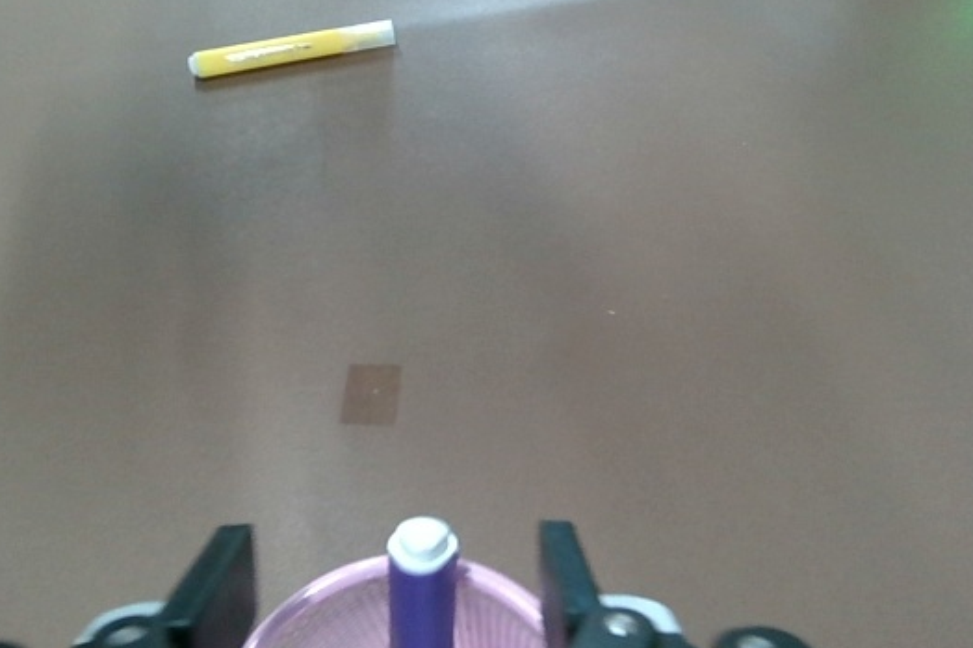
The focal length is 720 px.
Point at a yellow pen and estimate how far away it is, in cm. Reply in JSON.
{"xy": [292, 51], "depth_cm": 46.8}
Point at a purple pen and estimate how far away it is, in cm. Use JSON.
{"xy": [422, 619], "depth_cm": 15.3}
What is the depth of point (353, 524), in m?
0.28
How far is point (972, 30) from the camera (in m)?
0.45
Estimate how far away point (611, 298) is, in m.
0.34
